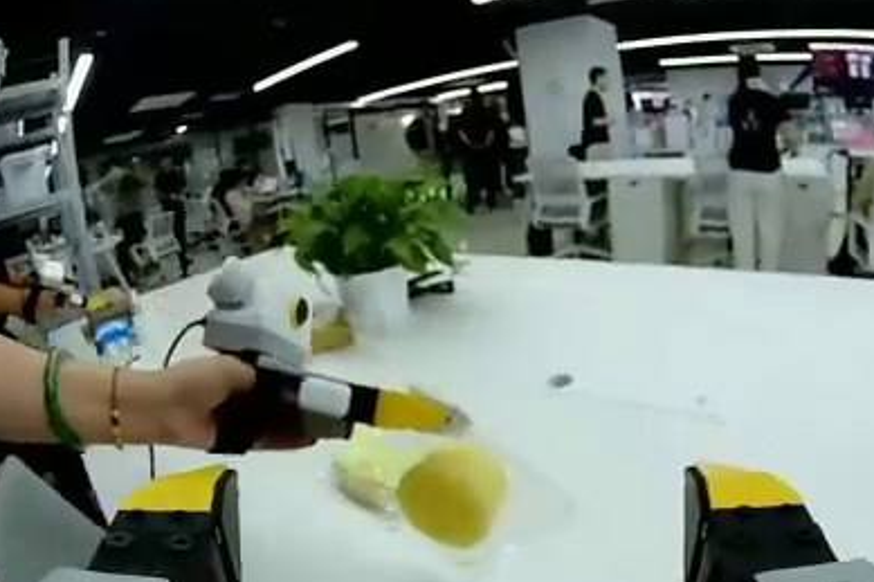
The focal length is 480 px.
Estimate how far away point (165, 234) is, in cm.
499.5
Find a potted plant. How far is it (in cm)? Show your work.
Pixel: (374, 230)
Edges: (334, 276), (438, 183)
Size in the image = sqrt((438 - 334)^2 + (276 - 183)^2) = 140 px
True size: about 28.3 cm
Distance = focal length * true size / size in the image = 480 * 28.3 / 140 = 97.0 cm
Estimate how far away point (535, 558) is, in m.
0.366
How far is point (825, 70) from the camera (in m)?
2.247
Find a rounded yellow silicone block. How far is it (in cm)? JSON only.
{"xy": [452, 493], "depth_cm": 29.0}
